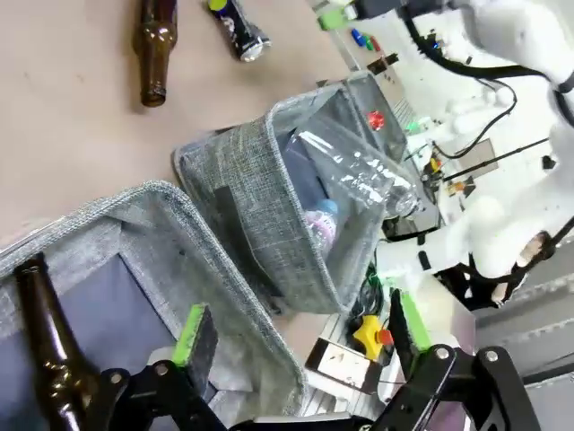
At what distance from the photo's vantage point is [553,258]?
101.27 inches

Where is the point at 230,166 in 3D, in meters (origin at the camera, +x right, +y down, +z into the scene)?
(-0.050, -0.047, 0.282)

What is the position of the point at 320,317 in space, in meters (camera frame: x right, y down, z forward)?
(0.047, 0.137, 0.445)

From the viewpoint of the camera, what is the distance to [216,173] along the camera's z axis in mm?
293

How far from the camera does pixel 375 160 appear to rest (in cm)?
46.6

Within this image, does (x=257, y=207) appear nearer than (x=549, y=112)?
Yes

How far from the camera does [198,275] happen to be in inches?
10.74

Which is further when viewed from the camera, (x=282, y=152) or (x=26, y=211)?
(x=282, y=152)

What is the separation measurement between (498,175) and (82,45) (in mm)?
3227

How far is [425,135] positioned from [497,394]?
189.4 centimetres

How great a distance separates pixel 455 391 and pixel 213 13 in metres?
0.56

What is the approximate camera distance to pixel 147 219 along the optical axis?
0.807 feet

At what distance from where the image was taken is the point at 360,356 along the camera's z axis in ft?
1.95

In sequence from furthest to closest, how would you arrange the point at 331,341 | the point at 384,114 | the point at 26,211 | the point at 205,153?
the point at 384,114 → the point at 331,341 → the point at 205,153 → the point at 26,211

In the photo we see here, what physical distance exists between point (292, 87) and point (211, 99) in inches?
9.17

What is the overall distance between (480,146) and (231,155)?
2.41m

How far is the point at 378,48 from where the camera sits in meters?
2.19

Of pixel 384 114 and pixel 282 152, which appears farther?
pixel 384 114

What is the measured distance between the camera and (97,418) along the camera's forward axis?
0.227ft

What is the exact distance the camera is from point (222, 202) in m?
0.30

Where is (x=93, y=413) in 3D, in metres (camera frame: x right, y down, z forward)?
(-0.057, 0.056, 0.071)

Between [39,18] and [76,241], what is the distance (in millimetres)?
244

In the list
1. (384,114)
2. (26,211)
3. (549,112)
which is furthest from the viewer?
(549,112)
